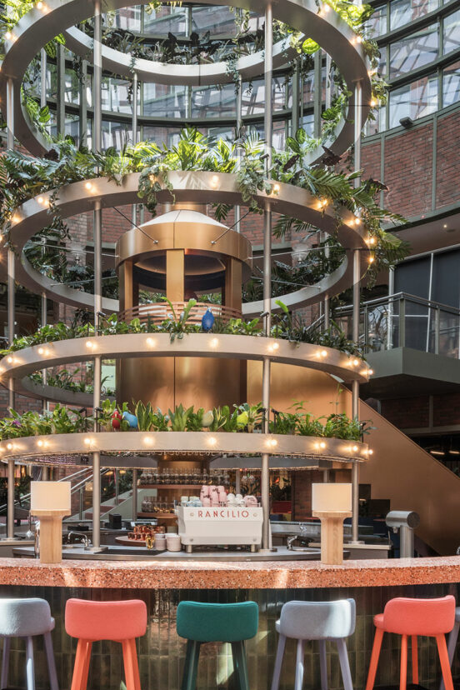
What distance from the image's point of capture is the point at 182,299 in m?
7.12

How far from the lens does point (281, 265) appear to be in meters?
9.91

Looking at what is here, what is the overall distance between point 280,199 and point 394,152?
10203 millimetres

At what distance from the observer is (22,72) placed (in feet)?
21.4

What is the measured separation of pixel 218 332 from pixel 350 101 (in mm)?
2777

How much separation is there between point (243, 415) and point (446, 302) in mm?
9659

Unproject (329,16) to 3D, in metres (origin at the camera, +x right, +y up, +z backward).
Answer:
(0.82, 2.72, -6.10)

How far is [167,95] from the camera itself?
55.0ft

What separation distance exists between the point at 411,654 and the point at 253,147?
423cm

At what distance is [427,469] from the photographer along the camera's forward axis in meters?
10.6

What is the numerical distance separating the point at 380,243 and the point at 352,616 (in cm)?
362

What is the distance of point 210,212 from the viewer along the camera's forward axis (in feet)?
40.8

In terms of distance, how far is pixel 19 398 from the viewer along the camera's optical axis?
14609 mm

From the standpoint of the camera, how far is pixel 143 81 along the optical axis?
831 cm

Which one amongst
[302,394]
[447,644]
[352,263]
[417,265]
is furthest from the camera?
[417,265]

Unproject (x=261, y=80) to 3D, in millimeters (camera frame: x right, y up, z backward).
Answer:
(689, 5958, -16434)

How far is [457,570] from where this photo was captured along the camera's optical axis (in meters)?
4.93

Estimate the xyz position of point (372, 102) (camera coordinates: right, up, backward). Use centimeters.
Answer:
(134, 228, -693)

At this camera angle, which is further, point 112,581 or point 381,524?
point 381,524

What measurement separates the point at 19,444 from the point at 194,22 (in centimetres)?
1359

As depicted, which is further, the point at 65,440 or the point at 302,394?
the point at 302,394

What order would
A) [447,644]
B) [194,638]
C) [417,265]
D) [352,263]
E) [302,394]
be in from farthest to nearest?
[417,265] → [302,394] → [352,263] → [447,644] → [194,638]

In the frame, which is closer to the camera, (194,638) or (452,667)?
(194,638)
